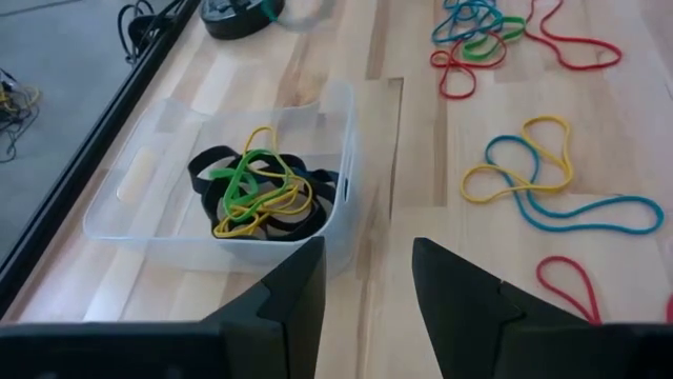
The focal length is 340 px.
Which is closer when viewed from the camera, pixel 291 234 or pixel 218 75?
pixel 291 234

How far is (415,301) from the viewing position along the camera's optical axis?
9.40 inches

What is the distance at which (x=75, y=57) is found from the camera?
2570 millimetres

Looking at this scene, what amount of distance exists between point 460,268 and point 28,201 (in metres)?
2.42

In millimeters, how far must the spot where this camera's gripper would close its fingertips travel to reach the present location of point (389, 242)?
162

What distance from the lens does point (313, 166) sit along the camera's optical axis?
0.33m

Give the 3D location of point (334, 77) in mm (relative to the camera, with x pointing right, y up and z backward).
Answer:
(-5, 131, -388)

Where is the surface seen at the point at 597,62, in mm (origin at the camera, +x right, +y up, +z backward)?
(236, 119, -307)

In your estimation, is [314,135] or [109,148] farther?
[109,148]

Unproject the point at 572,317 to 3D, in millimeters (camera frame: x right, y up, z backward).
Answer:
(42, -23, -61)

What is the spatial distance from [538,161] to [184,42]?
50.9cm

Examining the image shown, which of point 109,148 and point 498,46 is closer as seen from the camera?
point 498,46

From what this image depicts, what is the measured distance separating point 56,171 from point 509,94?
235.1cm

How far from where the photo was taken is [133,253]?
32.7 centimetres

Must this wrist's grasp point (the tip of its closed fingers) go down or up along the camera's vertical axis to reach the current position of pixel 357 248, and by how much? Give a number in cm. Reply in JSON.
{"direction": "down", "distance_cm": 2.6}

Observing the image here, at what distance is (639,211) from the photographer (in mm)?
233

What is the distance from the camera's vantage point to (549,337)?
0.05 metres

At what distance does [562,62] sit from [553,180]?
13.4cm

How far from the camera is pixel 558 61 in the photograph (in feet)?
1.05

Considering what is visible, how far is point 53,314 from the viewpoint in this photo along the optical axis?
0.31 meters

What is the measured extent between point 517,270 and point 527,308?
0.20 m

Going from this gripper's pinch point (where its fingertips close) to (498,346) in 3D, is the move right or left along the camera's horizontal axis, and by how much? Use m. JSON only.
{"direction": "right", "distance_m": 0.018}

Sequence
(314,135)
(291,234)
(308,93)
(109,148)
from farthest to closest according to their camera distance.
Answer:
1. (109,148)
2. (308,93)
3. (314,135)
4. (291,234)

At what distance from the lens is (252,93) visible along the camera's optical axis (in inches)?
16.16

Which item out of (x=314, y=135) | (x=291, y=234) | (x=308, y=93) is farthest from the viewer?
(x=308, y=93)

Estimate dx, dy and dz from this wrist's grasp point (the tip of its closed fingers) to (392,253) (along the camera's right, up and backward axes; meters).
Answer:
(0.031, -0.027, -0.152)

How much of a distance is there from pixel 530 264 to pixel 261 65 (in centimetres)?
37.4
